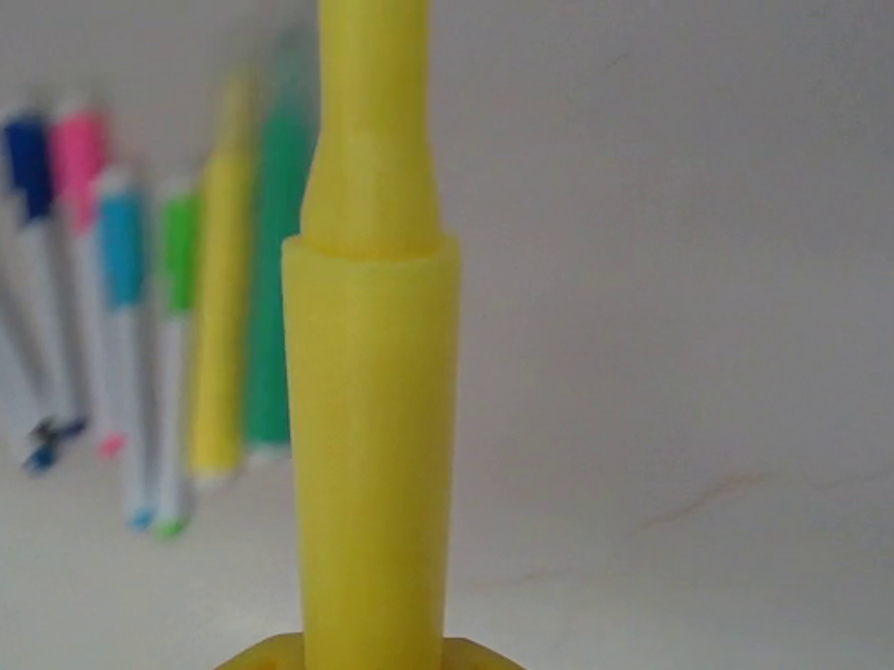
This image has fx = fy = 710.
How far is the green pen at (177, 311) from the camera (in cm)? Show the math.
Real span ≈ 11.3 cm
Opposite edges: (172, 535), (181, 176)
Apparent span = √((181 - 172)² + (535 - 176)²) = 359 px
Distance from the camera = focal length · real span / apparent span = 710 · 11.3 / 359 = 22.3 cm
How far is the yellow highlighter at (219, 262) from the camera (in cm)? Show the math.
Real span ≈ 12.2 cm
Opposite edges: (211, 484), (227, 83)
Apparent span = √((227 - 211)² + (484 - 83)²) = 401 px
Distance from the camera = focal length · real span / apparent span = 710 · 12.2 / 401 = 21.6 cm
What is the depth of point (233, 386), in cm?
21.3
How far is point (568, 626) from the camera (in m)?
0.20
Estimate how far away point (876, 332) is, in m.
0.17
